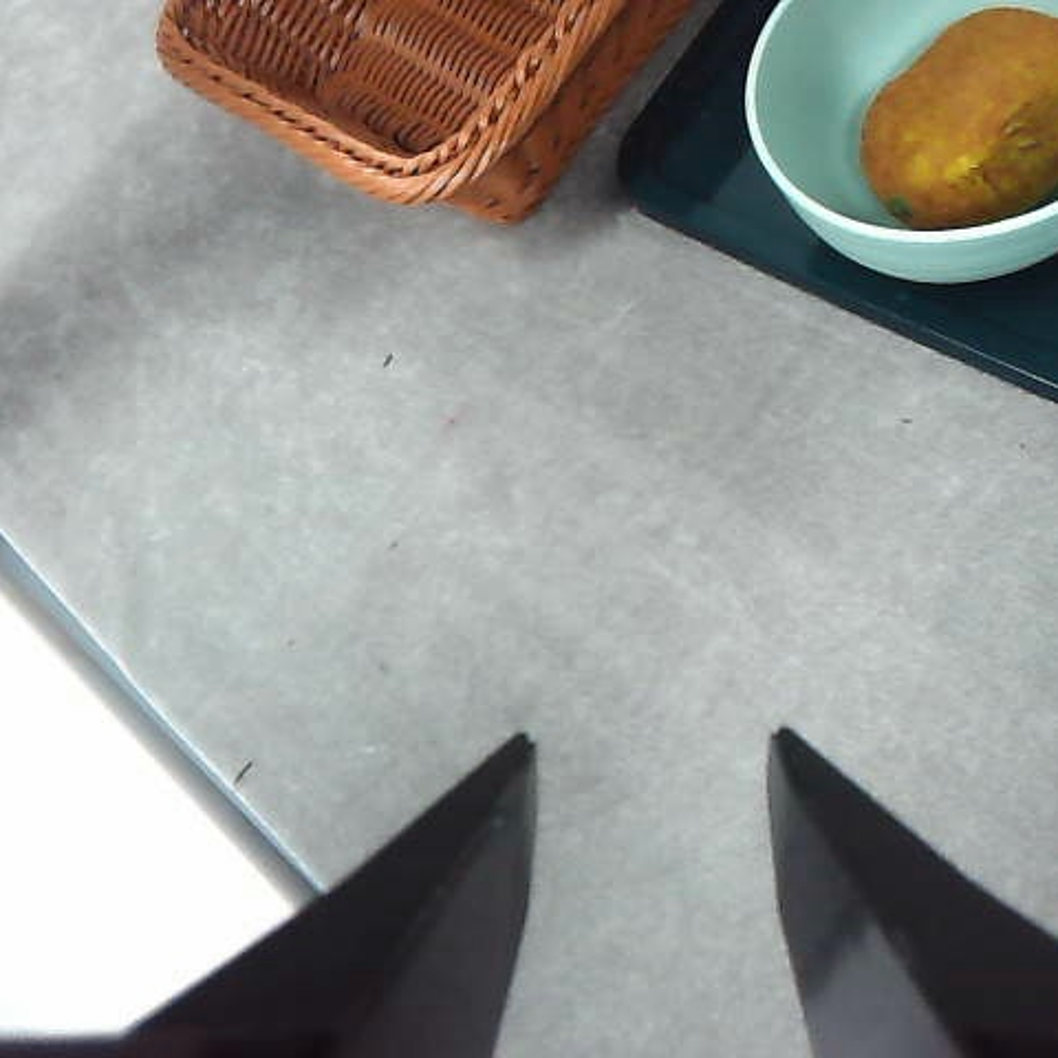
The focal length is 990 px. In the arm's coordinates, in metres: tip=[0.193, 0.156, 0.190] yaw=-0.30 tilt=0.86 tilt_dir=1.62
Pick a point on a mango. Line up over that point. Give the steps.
Mango: pixel (984, 115)
Where the gripper would land: (872, 881)
Offset right in the picture: about 0.056 m
Offset up in the picture: about 0.196 m
Picture right, in the arm's axes = (cos(yaw), sin(yaw)) = (cos(-0.30), sin(-0.30)) = (0.955, -0.296)
Picture up, in the arm's axes = (-sin(yaw), cos(yaw)) = (0.296, 0.955)
Move = offset right * picture right + offset up * picture up = 0.056 * (0.955, -0.296) + 0.196 * (0.296, 0.955) = (0.111, 0.171) m
Target = tip + move = (0.193, 0.156) + (0.111, 0.171) = (0.304, 0.327) m
Length of the move = sqrt(0.111^2 + 0.171^2) = 0.204 m
Already lined up (within 0.02 m)? 0.204 >= 0.02, so no
